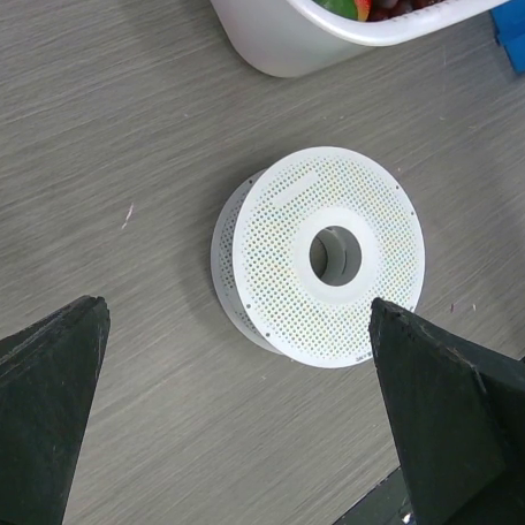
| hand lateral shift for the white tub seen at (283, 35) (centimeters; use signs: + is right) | +3.5 |
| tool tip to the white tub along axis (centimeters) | 28.8 |
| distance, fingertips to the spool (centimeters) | 24.1 |
